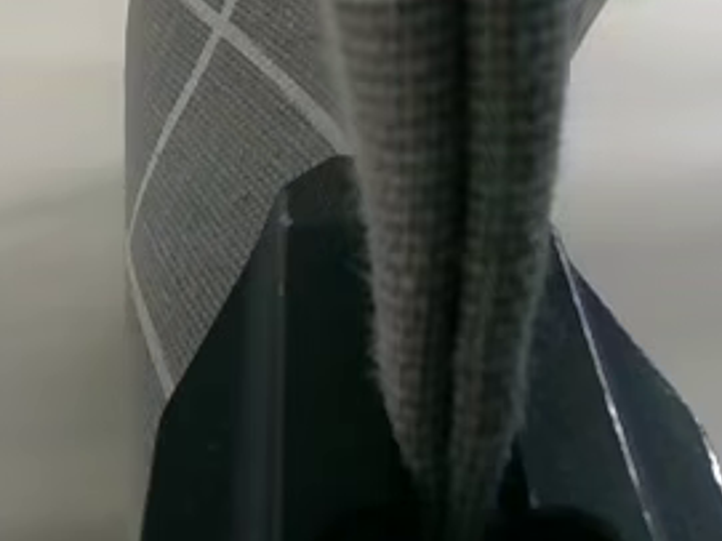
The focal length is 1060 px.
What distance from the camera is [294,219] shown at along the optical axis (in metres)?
0.08

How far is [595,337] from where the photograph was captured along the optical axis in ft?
0.24

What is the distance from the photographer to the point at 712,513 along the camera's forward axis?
6.5 centimetres

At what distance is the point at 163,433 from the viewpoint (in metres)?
0.07
